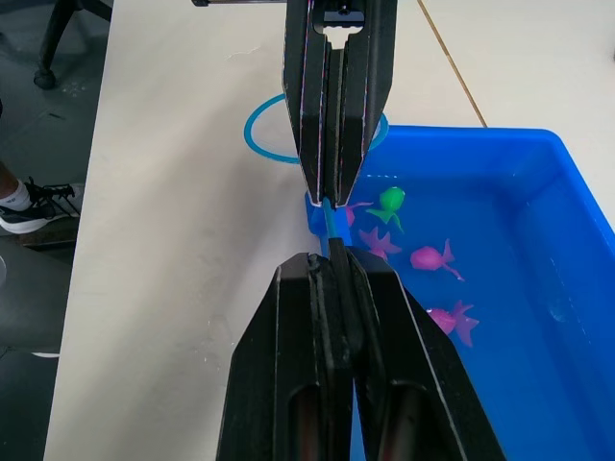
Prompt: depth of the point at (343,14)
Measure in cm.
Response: 11.7

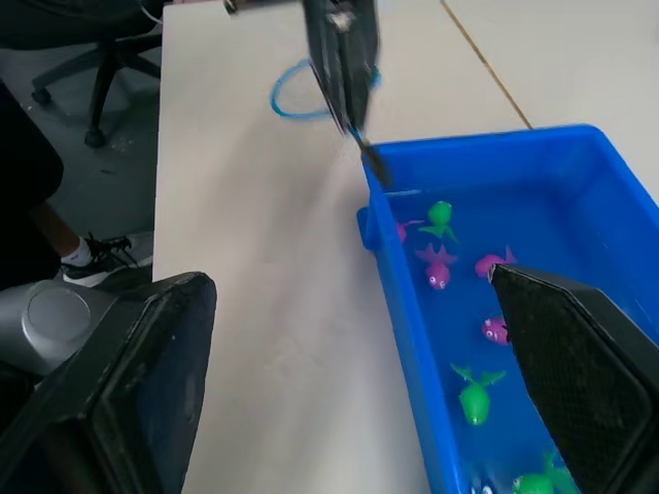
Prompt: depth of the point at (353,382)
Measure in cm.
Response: 28.7

